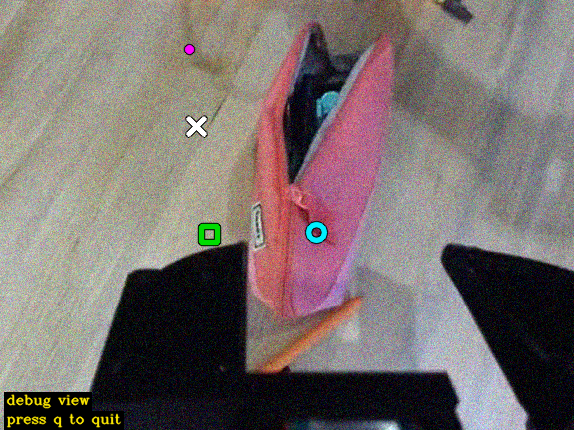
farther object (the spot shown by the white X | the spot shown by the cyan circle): the spot shown by the white X
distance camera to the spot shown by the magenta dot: 0.419 meters
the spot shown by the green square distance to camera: 0.374 meters
